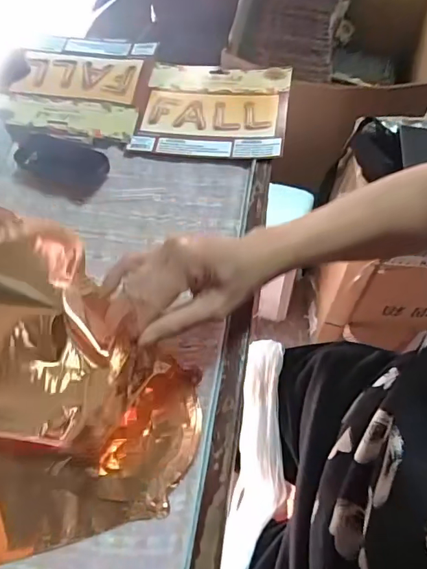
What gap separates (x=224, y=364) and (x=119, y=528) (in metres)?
0.158

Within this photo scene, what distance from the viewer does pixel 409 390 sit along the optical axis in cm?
32.3

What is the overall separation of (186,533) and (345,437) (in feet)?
0.632

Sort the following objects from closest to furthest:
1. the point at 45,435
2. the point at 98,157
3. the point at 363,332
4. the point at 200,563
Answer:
1. the point at 200,563
2. the point at 45,435
3. the point at 98,157
4. the point at 363,332

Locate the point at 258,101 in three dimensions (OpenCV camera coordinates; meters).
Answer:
(0.059, -0.236, 0.587)

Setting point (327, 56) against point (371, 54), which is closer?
point (327, 56)

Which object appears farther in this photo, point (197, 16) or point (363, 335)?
point (197, 16)

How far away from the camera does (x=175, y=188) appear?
0.536 meters

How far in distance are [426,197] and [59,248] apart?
340 mm

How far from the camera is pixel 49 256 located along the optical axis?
0.418 m

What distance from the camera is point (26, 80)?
596mm

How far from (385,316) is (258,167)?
1.866 feet

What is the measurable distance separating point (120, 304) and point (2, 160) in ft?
1.023

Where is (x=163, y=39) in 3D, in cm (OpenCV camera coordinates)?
(-15.7, -78.1, 145.7)

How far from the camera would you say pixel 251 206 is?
20.16 inches

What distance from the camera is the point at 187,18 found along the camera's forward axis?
138.9 centimetres

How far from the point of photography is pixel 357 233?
40.4 centimetres

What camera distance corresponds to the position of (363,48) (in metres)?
1.295

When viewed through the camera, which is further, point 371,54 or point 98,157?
point 371,54

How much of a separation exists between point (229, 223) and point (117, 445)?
0.255 meters

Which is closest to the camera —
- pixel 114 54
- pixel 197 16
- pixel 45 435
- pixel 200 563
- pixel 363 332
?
pixel 200 563

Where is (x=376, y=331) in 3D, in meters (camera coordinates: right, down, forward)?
(0.366, 0.106, 1.015)

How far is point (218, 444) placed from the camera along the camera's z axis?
39.4cm
